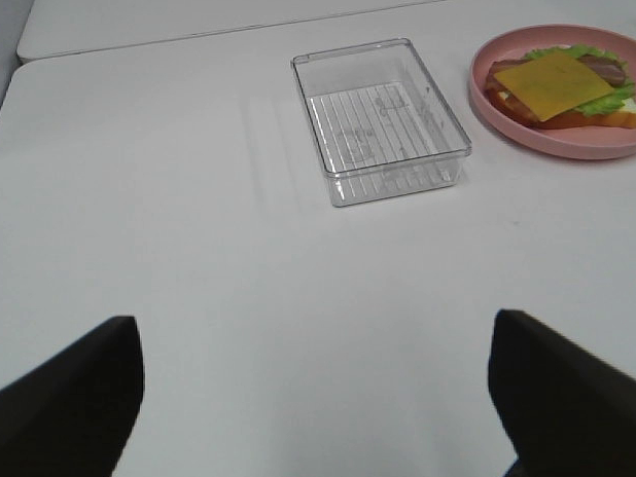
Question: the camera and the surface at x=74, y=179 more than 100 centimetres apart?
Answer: No.

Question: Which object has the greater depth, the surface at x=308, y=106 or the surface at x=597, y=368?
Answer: The surface at x=308, y=106.

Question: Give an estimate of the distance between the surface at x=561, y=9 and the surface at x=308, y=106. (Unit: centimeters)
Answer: 40.4 centimetres.

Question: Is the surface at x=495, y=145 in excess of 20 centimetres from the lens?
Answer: Yes.

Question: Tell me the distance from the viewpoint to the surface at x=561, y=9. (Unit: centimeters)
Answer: 66.6 centimetres.

